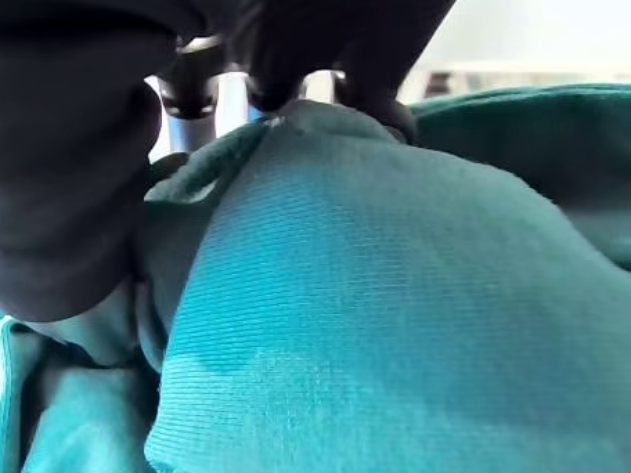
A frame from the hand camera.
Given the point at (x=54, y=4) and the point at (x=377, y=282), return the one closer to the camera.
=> The point at (x=54, y=4).
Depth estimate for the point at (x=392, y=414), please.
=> Approx. 6.8 centimeters.
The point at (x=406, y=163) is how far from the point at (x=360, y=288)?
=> Approx. 2.3 centimeters.
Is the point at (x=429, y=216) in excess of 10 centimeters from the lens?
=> No.
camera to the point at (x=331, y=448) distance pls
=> Approx. 6.7 centimeters.
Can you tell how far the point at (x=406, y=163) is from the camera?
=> Approx. 7.5 centimeters.
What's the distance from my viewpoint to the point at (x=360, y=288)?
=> Approx. 6.7 centimeters.
